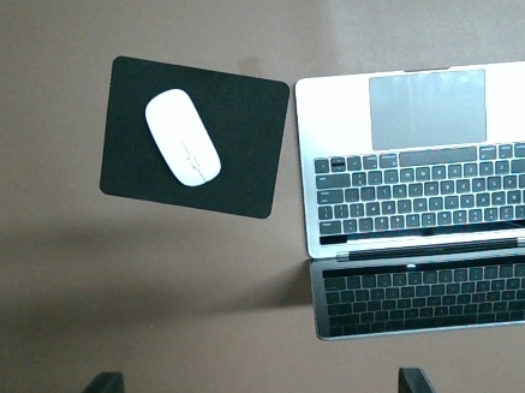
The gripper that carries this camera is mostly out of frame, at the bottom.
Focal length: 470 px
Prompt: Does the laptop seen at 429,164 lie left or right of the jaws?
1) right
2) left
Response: 1

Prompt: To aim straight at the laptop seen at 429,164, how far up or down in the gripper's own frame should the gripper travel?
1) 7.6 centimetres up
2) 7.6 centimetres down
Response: 1

